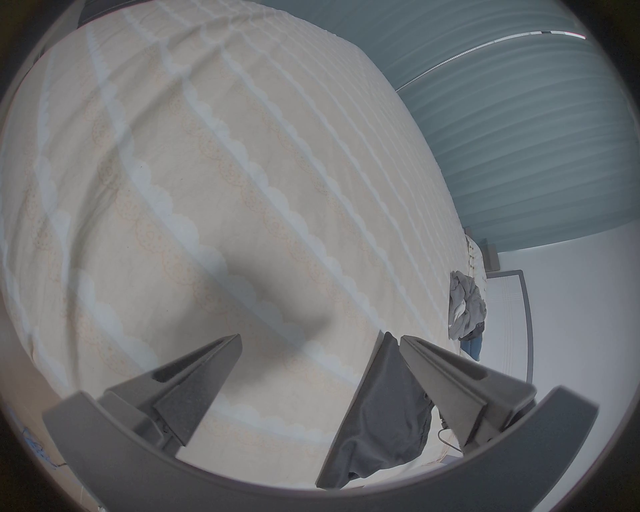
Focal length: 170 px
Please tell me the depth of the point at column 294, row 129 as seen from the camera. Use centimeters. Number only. 17.3
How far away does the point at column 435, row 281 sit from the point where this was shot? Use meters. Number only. 0.390
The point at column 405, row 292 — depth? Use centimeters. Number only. 27.3
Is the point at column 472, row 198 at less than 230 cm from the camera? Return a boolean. true
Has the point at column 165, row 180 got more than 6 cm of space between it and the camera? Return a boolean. true
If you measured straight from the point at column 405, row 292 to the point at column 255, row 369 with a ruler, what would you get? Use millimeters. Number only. 254
